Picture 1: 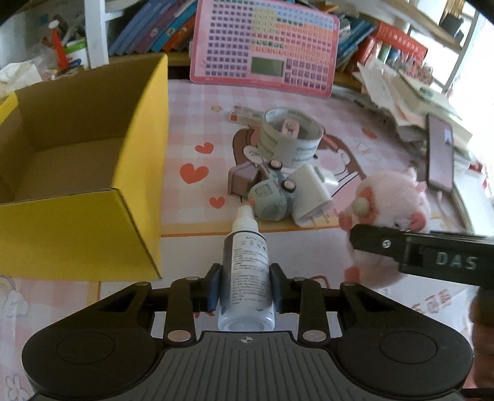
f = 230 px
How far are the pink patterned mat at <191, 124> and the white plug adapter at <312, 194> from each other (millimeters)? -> 217
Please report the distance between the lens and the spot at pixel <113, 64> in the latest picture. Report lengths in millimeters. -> 192
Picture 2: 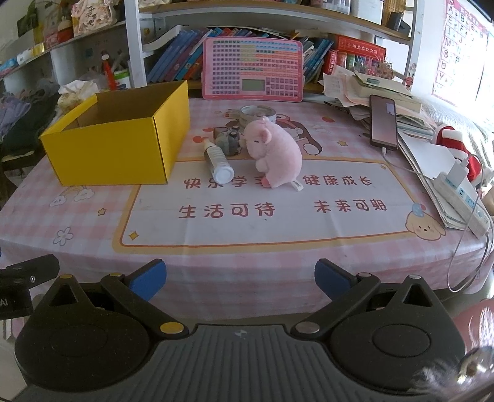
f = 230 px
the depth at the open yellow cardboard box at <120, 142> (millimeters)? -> 321
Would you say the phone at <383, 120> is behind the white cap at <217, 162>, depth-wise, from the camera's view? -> Yes
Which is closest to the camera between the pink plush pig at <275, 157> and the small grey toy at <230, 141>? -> pink plush pig
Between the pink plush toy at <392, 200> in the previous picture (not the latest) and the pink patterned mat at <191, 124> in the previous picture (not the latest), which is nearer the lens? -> pink plush toy
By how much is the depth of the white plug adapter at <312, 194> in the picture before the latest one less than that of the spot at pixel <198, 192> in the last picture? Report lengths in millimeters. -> 135
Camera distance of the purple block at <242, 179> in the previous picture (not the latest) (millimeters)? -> 232
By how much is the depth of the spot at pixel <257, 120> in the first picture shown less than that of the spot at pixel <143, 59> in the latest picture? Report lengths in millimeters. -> 291
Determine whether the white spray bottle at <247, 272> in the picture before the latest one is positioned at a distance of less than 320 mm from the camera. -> Yes
